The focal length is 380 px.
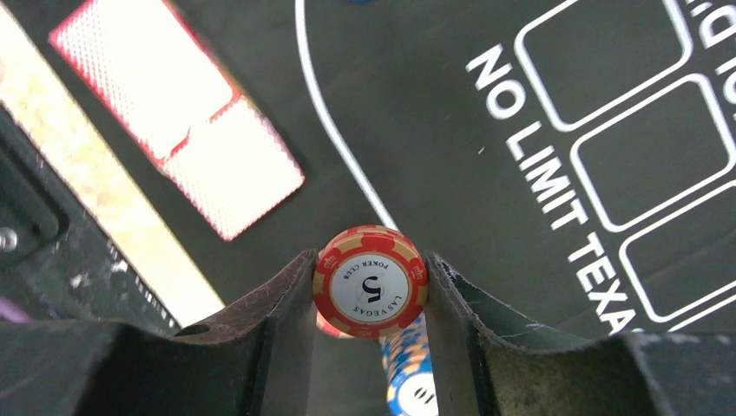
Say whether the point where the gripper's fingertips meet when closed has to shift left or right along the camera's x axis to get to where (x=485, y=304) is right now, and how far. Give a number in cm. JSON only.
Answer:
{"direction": "right", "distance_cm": 2.9}

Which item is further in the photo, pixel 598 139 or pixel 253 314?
pixel 598 139

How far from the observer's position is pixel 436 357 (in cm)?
11.7

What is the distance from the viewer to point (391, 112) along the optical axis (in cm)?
24.0

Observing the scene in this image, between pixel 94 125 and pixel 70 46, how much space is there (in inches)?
1.90

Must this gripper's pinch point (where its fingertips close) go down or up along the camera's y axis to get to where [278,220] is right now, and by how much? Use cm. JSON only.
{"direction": "up", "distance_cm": 2.1}

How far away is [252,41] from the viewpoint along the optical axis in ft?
0.757

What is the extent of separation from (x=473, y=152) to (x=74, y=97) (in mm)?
257

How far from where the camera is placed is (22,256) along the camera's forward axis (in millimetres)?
249

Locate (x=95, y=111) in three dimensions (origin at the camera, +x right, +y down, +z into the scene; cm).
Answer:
(-17.9, -6.5, 23.8)

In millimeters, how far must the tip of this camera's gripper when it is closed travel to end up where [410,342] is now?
88

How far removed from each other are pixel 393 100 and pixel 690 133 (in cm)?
19.5

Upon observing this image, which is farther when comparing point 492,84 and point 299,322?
point 492,84

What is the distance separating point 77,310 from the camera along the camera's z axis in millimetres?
260

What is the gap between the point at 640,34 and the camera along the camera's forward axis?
0.231 meters

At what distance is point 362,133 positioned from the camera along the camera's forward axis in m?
0.242

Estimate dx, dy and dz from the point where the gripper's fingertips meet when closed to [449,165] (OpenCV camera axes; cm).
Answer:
(5.0, -5.7, 9.8)

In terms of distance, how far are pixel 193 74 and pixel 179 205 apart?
8.7 cm

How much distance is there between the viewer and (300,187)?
0.815 ft

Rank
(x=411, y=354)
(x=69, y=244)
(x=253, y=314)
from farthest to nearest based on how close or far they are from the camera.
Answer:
(x=69, y=244) > (x=411, y=354) > (x=253, y=314)

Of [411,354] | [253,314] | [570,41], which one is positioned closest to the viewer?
[253,314]

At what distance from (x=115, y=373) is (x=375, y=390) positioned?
26.9 cm

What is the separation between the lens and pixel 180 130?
0.722ft

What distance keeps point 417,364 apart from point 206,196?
6.24 inches

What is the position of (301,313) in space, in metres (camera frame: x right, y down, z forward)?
(-0.021, 0.028, 0.106)

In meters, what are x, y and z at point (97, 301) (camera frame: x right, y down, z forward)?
(-0.193, 0.061, 0.259)
